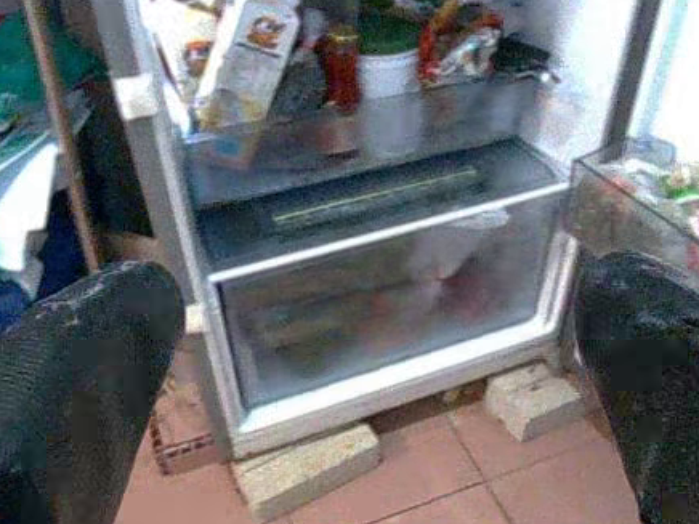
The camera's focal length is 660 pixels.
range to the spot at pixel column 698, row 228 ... 63.3 centimeters
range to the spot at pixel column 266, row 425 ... 86.6 centimeters
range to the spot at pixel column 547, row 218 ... 84.2 centimeters
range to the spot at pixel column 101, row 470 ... 7.5 centimeters
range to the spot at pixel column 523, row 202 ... 80.6 centimeters
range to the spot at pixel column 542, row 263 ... 90.4 centimeters
